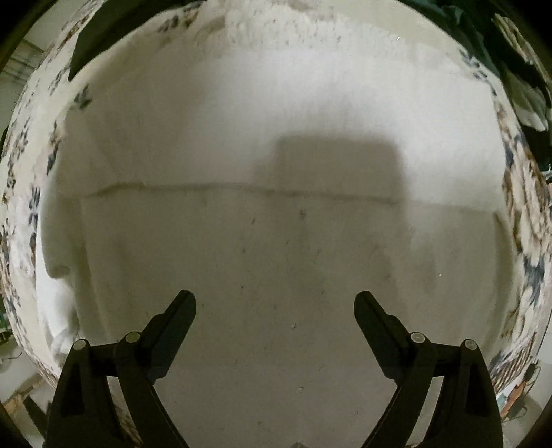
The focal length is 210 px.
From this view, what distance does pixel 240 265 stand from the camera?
138 millimetres

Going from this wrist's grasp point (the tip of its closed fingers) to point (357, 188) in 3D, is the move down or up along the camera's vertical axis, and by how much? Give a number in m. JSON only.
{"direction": "up", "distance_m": 0.068}

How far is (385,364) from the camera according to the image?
6.5 cm

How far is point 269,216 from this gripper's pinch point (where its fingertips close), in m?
0.05

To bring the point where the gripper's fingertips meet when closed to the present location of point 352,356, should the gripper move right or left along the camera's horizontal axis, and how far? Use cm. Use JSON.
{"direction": "right", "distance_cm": 5.8}

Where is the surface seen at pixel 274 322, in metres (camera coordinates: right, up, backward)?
(-0.001, -0.060, -0.136)

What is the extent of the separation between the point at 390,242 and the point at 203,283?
0.13m

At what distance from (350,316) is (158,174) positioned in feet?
0.58

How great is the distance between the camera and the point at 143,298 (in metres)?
0.14

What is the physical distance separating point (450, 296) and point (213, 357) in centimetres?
20.5

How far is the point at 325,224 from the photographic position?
135mm

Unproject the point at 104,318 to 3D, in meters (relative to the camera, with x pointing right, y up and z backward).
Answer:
(-0.166, -0.081, -0.140)

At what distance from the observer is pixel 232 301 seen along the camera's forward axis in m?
0.14

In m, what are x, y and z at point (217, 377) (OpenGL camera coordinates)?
(-0.047, -0.114, -0.135)

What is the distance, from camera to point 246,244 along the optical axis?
138 millimetres

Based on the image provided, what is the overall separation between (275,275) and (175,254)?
7.3 centimetres

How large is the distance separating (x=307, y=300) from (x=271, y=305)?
0.03 meters

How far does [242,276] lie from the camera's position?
13.8cm

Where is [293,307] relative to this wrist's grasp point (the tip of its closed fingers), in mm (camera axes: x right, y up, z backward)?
(11, -12, -7)

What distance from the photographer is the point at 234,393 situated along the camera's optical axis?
13.6 centimetres

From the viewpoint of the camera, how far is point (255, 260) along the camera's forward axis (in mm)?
137

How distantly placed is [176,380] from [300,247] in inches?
6.16
